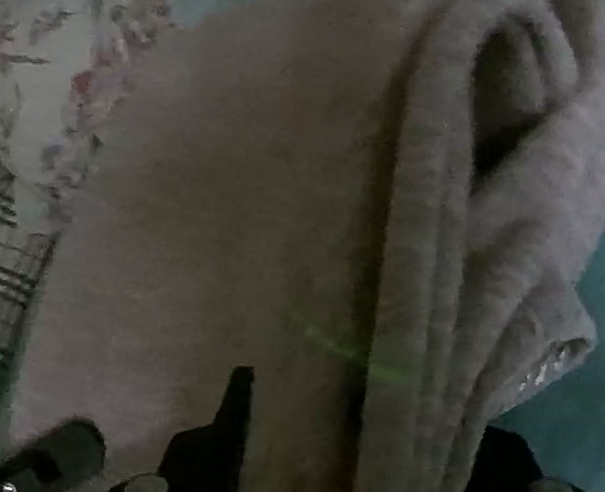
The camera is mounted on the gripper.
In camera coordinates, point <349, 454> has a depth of 84 mm.
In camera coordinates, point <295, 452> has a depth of 88 mm.
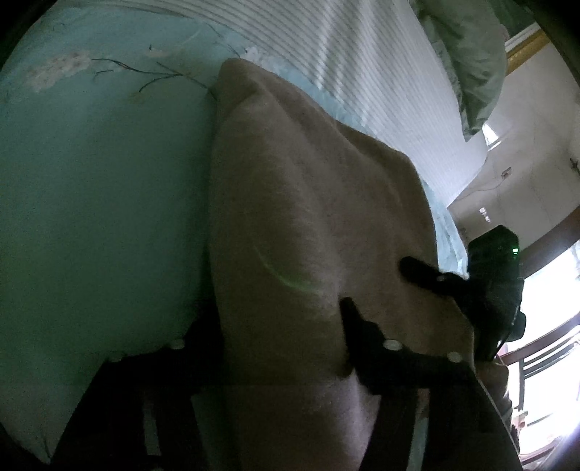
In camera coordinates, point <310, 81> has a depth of 281 mm.
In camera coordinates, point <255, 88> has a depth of 131 mm.
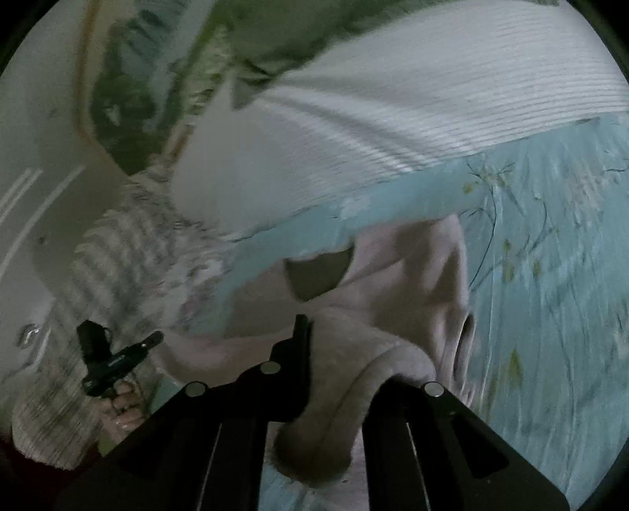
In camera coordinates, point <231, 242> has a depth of 803 mm.
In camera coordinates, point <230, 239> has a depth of 809 mm.
